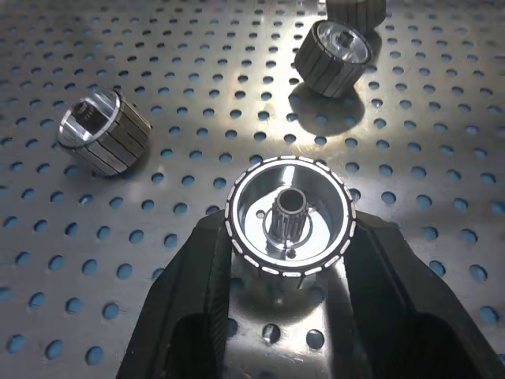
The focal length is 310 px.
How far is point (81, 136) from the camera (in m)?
0.14
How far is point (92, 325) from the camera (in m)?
0.11
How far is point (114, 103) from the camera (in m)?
0.14
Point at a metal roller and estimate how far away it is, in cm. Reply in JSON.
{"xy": [102, 130], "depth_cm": 12.7}
